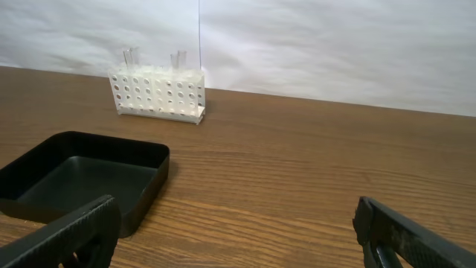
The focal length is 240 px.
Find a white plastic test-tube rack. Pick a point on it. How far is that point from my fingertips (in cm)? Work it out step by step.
Where the fingertips would meet: at (237, 211), depth: about 9.9 cm
White plastic test-tube rack: at (159, 92), depth: about 47.4 cm
Ahead = object depth - fingertip depth = 47.4 - 9.9 = 37.5 cm
Right of the fingertips: about -15.1 cm
Down from the fingertips: about -11.6 cm
Distance = sqrt(ahead^2 + right^2 + down^2) = sqrt(37.5^2 + (-15.1)^2 + (-11.6)^2) = 42.1 cm
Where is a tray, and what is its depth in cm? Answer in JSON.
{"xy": [83, 166], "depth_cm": 36.8}
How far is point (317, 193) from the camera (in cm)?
35.0
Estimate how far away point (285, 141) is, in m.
0.458
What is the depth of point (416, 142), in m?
0.478
